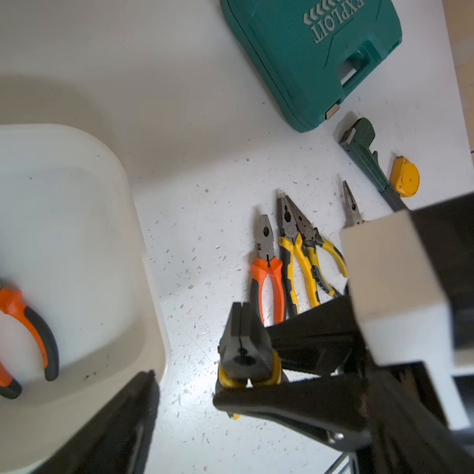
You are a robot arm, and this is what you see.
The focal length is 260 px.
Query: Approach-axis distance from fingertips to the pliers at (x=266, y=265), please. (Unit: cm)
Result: 23.4 cm.
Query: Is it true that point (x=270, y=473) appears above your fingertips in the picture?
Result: No.
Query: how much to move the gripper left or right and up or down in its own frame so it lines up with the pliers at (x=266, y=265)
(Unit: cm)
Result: Right by 0.4 cm, down by 10.4 cm.
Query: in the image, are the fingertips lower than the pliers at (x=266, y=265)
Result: Yes.
